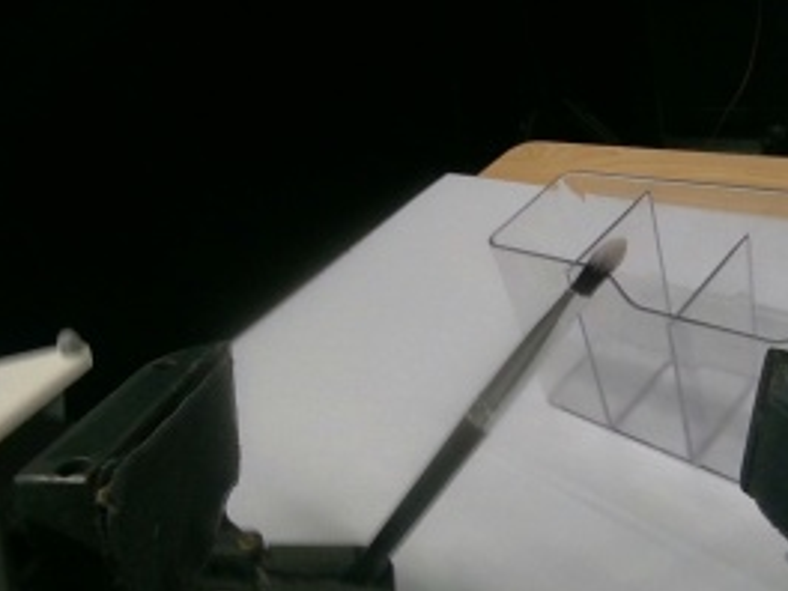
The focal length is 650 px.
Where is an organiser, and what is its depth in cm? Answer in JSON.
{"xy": [732, 285], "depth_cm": 25.5}
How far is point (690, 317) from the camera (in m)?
0.225
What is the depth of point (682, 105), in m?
1.594
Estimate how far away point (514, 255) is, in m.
0.270
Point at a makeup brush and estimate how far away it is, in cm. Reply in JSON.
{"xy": [446, 464], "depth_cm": 16.6}
